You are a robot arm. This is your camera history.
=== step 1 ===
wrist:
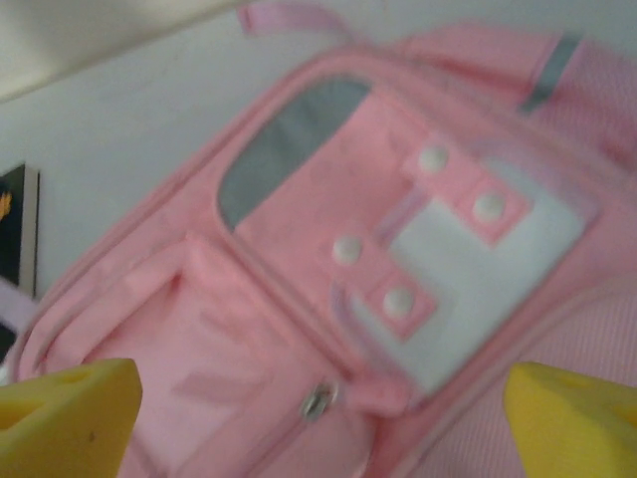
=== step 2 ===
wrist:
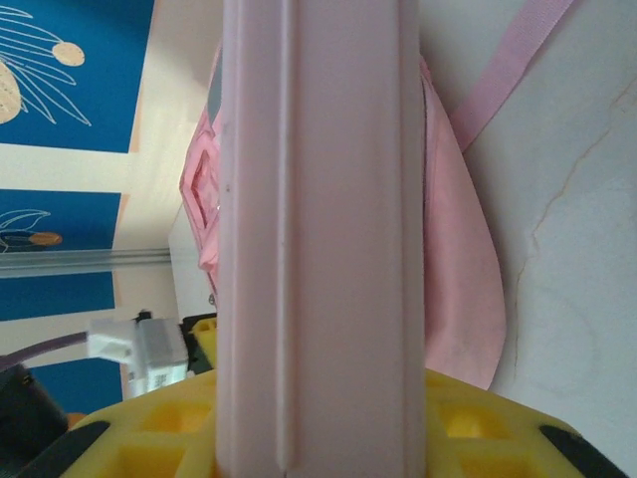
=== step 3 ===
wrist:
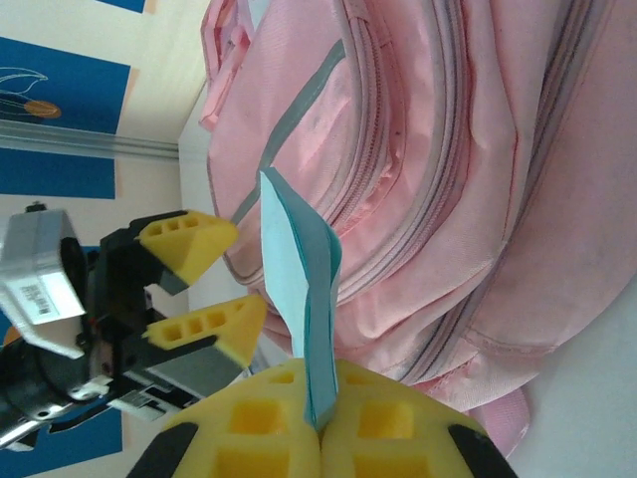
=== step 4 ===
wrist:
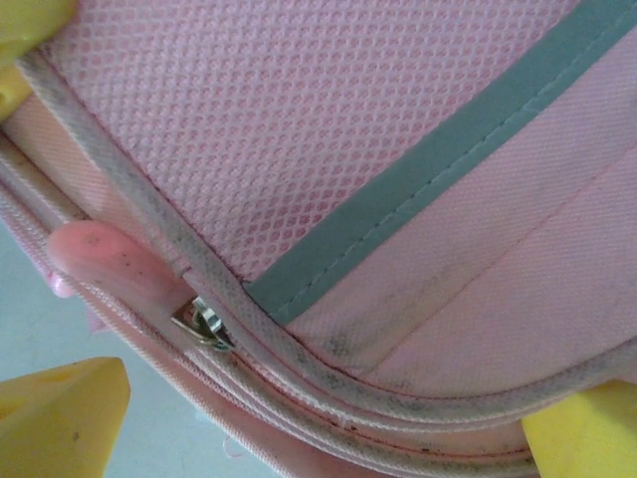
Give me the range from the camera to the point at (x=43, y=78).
Around 6.6 cm.
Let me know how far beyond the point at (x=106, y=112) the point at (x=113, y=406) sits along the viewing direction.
Around 2.0 cm.
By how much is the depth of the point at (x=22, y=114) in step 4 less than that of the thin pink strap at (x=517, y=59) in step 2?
14.8 cm.
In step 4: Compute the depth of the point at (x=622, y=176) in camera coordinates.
Around 7.7 cm.
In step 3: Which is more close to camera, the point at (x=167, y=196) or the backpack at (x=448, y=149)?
The backpack at (x=448, y=149).
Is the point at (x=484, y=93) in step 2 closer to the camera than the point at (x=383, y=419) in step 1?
No.
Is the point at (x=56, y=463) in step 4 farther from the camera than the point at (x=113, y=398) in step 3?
No.
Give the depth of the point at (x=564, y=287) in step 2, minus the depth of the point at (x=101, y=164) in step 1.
-17.3 cm.
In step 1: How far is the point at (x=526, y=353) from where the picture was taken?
Around 15.5 cm.
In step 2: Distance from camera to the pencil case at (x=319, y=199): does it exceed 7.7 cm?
No.
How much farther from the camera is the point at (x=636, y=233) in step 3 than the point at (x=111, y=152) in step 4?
9.4 cm.
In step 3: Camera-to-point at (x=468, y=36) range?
Around 15.3 cm.
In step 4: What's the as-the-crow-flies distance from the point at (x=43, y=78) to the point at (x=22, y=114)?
Around 1.5 cm.
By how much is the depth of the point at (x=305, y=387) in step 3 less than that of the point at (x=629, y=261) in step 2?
10.9 cm.
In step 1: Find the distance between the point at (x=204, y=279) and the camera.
Around 20.5 cm.
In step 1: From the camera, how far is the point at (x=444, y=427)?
Around 15.6 cm.
